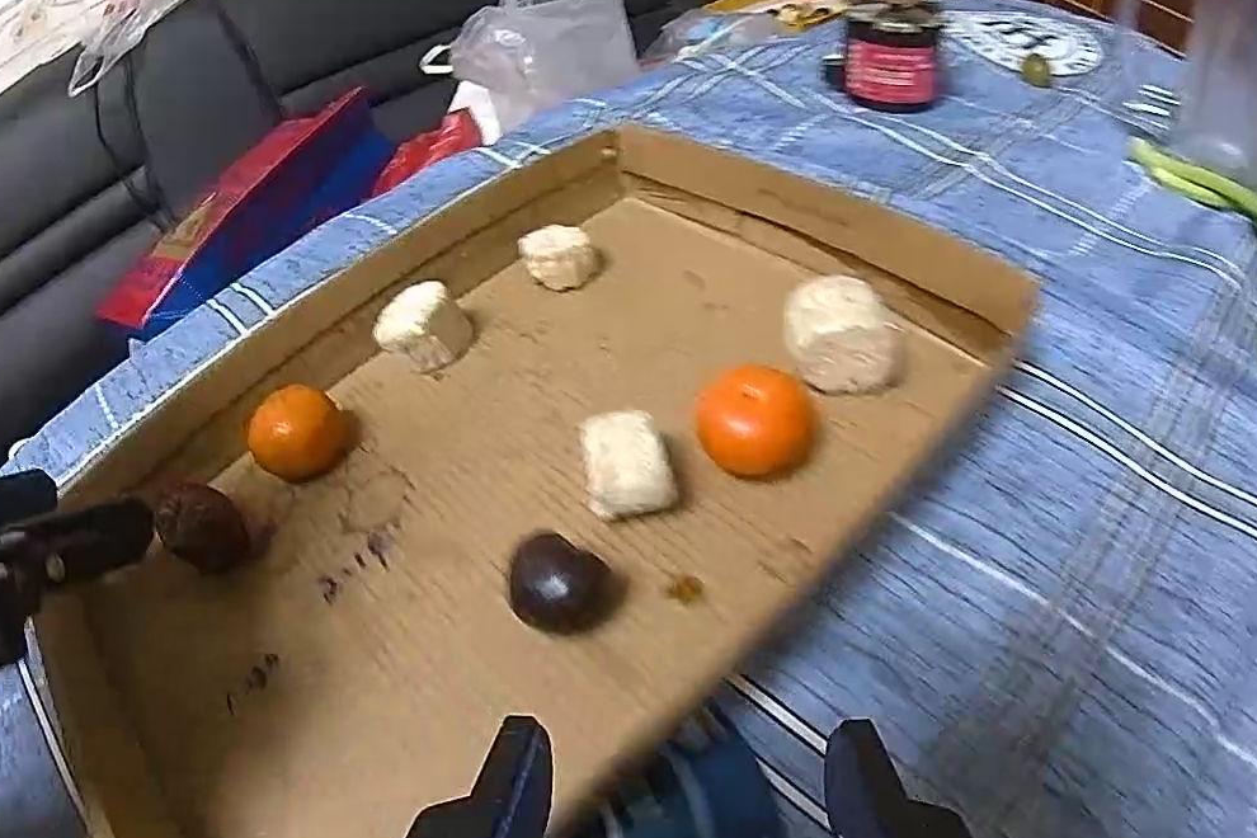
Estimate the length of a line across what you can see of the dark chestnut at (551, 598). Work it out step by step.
Real size ≈ 2.3 cm
Edges: (536, 626), (579, 547)
Apparent size = sqrt((579 - 536)^2 + (626 - 547)^2) = 90 px
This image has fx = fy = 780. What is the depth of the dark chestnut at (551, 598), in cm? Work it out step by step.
Distance = focal length * real size / apparent size = 780 * 2.3 / 90 = 19.9 cm
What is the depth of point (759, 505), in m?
0.225
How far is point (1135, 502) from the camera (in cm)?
21.7
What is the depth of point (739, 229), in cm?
30.2
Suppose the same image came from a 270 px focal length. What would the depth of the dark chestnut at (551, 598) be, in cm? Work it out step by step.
Distance = focal length * real size / apparent size = 270 * 2.3 / 90 = 6.9 cm
